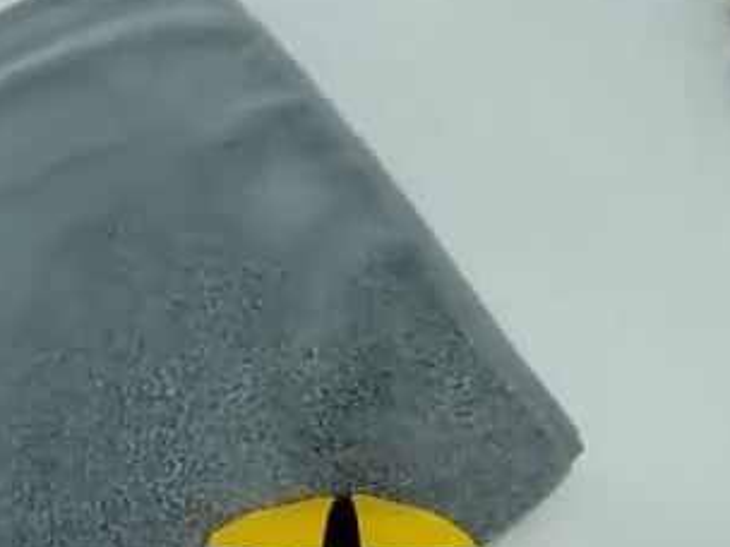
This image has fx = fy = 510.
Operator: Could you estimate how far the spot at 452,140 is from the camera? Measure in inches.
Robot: Depth: 7.6 inches.
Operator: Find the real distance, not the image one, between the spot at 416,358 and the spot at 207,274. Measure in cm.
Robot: It's about 6.5 centimeters.
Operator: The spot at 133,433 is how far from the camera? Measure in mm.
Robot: The camera is 119 millimeters from the spot at 133,433.
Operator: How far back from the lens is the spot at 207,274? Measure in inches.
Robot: The spot at 207,274 sits about 5.7 inches away.
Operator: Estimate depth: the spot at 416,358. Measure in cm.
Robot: Maybe 13.6 centimeters.
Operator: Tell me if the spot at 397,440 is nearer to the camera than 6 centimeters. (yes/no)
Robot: no
